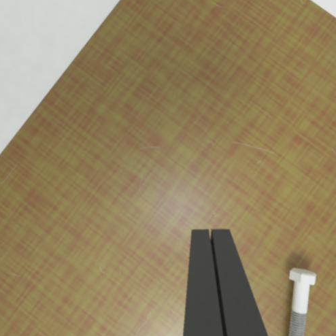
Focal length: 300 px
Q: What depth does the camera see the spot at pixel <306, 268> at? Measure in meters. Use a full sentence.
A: In this image, the depth of the spot at pixel <306, 268> is roughly 0.219 m.
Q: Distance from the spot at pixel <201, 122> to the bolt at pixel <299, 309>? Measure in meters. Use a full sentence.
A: A string stretched from the bolt at pixel <299, 309> to the spot at pixel <201, 122> would measure 0.147 m.
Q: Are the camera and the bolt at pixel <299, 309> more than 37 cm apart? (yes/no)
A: No.
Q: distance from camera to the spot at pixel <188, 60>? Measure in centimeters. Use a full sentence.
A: From where the picture was taken, the spot at pixel <188, 60> is about 23.1 cm away.
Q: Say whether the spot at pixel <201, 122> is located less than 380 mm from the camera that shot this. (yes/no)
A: Yes.
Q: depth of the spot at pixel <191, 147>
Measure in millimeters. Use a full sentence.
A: The estimated depth of the spot at pixel <191, 147> from the camera is 226 mm.
